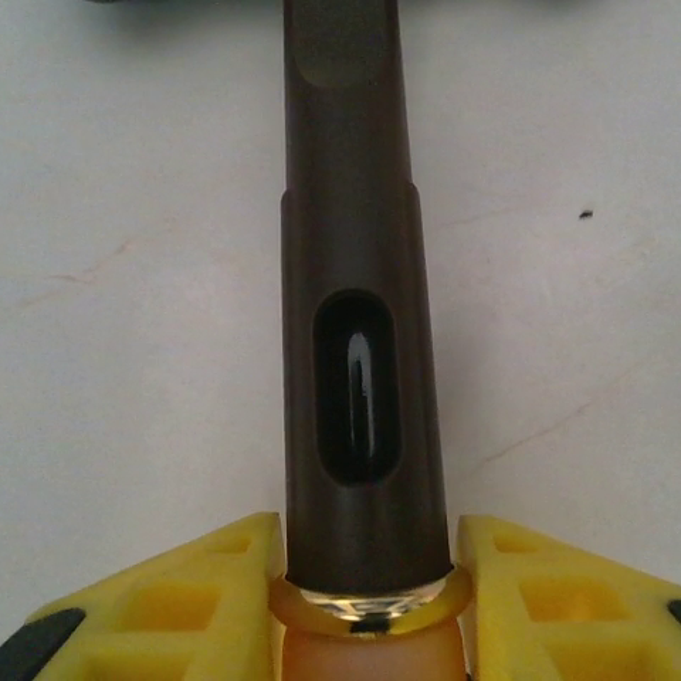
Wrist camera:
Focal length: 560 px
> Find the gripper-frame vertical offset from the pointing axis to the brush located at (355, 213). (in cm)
up: 5.0
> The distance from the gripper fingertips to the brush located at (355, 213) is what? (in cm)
5.7
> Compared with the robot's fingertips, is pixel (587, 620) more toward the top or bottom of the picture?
bottom
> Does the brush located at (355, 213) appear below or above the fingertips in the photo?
above
